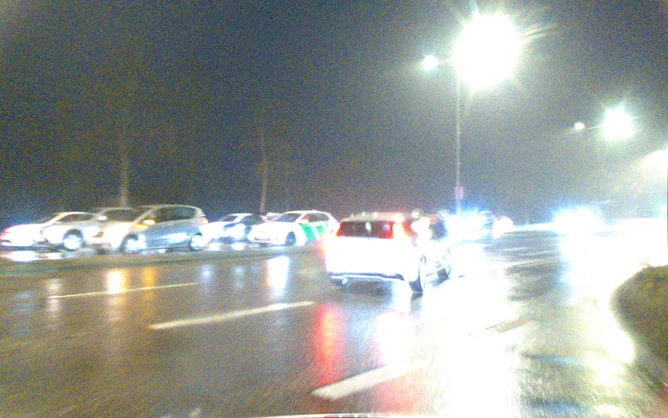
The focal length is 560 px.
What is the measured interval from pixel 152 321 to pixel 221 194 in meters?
41.4

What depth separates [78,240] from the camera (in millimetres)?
19379

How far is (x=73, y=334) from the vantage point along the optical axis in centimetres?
676

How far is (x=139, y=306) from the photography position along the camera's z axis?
340 inches

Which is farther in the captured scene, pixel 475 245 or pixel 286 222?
pixel 475 245

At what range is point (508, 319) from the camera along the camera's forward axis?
8079mm

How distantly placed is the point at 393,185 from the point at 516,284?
65.4m

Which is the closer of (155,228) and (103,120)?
(155,228)

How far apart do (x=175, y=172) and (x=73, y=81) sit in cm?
1576

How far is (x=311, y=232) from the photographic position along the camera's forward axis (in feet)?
76.1

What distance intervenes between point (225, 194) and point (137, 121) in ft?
59.1

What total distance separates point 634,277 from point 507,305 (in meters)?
3.86

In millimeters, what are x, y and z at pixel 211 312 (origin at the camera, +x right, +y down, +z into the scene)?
(-1888, 1499, 8250)

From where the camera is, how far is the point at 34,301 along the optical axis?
8.97m

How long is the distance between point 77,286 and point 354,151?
163ft

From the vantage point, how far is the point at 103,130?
30574 mm

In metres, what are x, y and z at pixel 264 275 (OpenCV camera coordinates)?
(-1.71, 1.52, 12.87)

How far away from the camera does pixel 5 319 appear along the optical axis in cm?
743

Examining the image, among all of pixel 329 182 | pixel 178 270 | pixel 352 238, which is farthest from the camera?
pixel 329 182

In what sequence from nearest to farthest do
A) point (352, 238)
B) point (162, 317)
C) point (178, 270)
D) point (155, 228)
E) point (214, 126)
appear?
point (162, 317), point (352, 238), point (178, 270), point (155, 228), point (214, 126)

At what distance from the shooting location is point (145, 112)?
31.9 meters

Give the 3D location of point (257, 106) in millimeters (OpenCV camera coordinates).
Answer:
(-5844, -6721, 40064)
